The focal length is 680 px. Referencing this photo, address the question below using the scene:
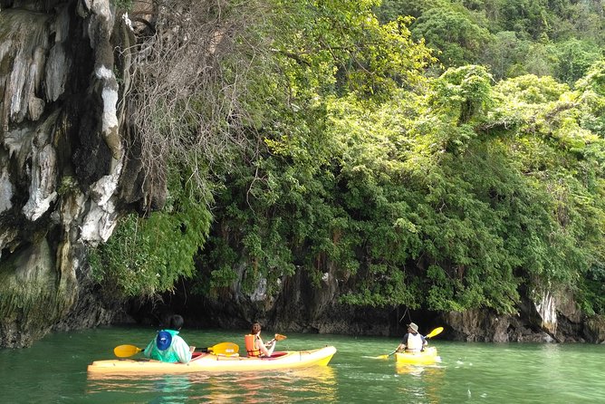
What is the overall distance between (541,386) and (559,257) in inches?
386

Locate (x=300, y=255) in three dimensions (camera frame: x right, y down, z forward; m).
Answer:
(-0.06, 1.48, 18.64)

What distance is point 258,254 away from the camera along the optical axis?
17.4m

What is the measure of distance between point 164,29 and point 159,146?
1548mm

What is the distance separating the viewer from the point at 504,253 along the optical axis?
1917 cm

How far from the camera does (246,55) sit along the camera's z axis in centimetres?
941

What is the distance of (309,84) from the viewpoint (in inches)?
451

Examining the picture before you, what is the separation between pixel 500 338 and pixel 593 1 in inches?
1648

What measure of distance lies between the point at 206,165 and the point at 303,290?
25.7 feet

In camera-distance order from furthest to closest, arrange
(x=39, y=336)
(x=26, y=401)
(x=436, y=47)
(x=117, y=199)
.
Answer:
(x=436, y=47) → (x=39, y=336) → (x=117, y=199) → (x=26, y=401)

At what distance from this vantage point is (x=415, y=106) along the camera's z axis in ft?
66.7

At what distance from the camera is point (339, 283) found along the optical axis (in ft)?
61.9

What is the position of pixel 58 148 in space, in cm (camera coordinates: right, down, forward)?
(-304, -67, 847)

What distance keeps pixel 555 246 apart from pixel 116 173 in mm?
14737

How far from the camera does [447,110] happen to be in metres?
19.2

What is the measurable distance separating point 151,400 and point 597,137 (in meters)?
15.9

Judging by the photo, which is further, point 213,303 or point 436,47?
point 436,47

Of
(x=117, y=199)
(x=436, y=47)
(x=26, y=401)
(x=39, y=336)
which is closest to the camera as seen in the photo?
(x=26, y=401)

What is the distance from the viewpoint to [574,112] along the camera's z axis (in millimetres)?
18953

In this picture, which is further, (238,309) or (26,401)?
(238,309)

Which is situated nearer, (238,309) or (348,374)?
(348,374)

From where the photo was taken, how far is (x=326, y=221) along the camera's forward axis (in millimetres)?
18359

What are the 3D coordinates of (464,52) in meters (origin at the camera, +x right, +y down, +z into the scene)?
(8.41, -7.80, 35.34)
